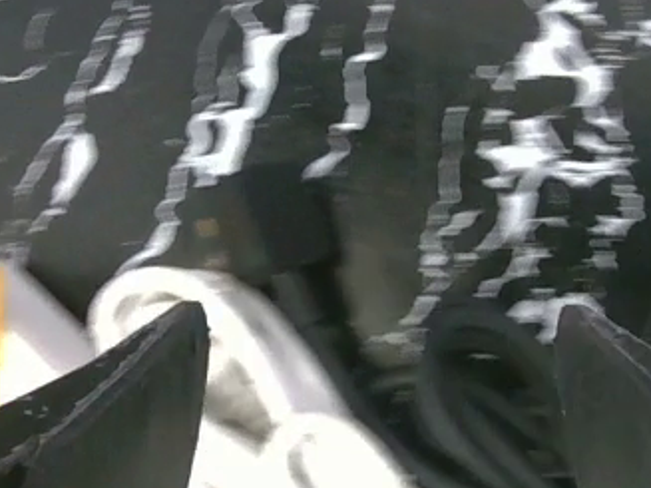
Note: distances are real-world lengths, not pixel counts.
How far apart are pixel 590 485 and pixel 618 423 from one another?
20 mm

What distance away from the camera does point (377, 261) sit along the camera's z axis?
257mm

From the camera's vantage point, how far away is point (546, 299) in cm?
24.1

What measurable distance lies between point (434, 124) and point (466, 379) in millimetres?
84

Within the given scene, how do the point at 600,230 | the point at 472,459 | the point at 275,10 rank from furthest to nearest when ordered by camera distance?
the point at 275,10, the point at 600,230, the point at 472,459

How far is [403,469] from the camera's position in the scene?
22.5 cm

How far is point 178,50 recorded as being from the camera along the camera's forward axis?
28.3 centimetres

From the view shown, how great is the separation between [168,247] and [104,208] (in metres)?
0.029

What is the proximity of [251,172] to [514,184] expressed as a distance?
0.287 ft

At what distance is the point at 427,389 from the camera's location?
21.9 cm

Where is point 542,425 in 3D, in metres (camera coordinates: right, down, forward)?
(0.061, 0.051, 0.215)

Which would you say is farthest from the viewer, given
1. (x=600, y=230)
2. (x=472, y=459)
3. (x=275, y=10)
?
(x=275, y=10)

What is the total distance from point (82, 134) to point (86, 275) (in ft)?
0.169

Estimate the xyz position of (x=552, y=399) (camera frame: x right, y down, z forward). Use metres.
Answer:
(0.064, 0.044, 0.216)

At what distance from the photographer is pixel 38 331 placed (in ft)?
0.813

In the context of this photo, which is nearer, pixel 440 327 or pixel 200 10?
pixel 440 327

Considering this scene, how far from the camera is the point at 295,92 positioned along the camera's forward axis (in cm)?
26.9

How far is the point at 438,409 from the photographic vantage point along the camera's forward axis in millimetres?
218

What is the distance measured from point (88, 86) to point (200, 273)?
0.326ft

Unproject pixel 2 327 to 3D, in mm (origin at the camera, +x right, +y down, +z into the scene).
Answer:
(-96, 25, 241)

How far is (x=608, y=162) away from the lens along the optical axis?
0.239 meters

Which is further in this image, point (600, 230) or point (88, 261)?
point (88, 261)

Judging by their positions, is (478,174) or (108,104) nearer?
(478,174)
